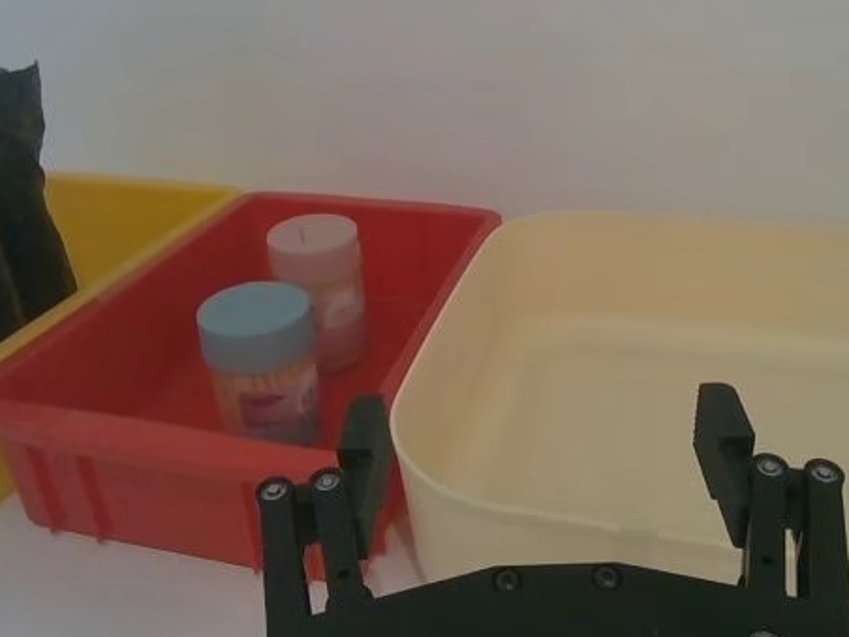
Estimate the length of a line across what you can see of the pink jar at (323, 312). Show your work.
Real size: about 8.6 cm
Endpoints: (309, 214), (331, 369)
Apparent size = sqrt((331 - 309)^2 + (369 - 214)^2) = 157 px
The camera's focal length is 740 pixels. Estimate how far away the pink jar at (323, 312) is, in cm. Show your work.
Distance = focal length * real size / apparent size = 740 * 8.6 / 157 = 40.5 cm
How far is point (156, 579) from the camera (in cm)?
28.8
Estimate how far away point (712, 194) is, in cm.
49.8
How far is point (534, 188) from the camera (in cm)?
53.2
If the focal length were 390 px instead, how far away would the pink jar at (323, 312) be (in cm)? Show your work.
Distance = focal length * real size / apparent size = 390 * 8.6 / 157 = 21.4 cm
